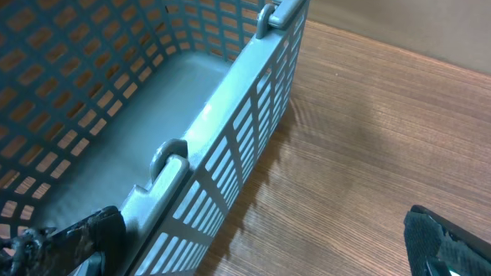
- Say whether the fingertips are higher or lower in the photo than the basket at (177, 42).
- Lower.
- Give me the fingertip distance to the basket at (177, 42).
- 445 mm.
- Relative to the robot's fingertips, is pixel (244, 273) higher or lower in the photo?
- Lower.
